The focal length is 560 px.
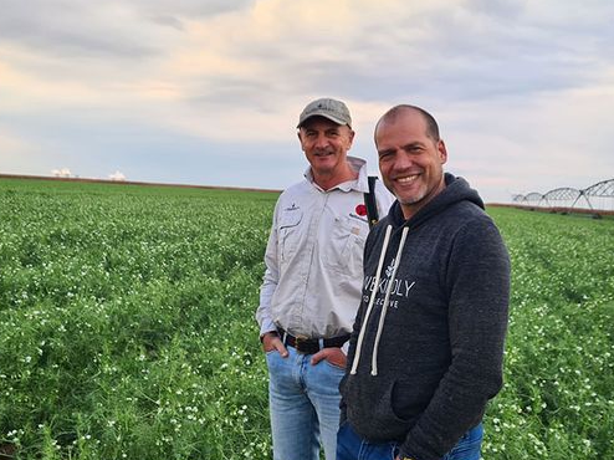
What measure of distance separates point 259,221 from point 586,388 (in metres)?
18.3

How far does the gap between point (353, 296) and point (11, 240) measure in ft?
40.9

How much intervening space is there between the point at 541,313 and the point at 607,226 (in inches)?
1316

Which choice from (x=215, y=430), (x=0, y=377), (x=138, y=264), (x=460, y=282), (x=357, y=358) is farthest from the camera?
(x=138, y=264)

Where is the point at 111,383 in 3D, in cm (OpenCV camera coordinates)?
(-237, 186, 707)

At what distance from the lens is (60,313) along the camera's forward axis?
338 inches

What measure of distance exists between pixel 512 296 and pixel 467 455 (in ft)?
32.2

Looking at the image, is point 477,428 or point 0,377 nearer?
point 477,428

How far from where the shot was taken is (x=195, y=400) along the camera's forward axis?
579 cm

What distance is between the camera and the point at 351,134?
3.56 meters

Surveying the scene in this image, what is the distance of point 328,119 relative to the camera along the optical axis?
3329 mm

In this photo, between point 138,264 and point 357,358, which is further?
point 138,264

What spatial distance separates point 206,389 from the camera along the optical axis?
19.9 feet

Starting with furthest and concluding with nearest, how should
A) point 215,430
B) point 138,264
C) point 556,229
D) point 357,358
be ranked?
point 556,229
point 138,264
point 215,430
point 357,358

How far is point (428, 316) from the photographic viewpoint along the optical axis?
2324 millimetres

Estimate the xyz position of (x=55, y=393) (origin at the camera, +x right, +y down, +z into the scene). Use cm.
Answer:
(-293, 190, 682)

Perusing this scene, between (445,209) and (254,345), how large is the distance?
236 inches

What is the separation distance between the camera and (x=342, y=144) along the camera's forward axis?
3458 millimetres

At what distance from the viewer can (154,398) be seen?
6.44 meters

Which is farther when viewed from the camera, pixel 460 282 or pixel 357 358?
pixel 357 358

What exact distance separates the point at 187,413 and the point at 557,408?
171 inches

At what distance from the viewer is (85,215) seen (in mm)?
20097

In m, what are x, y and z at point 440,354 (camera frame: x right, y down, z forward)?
(0.56, 0.52, 2.31)
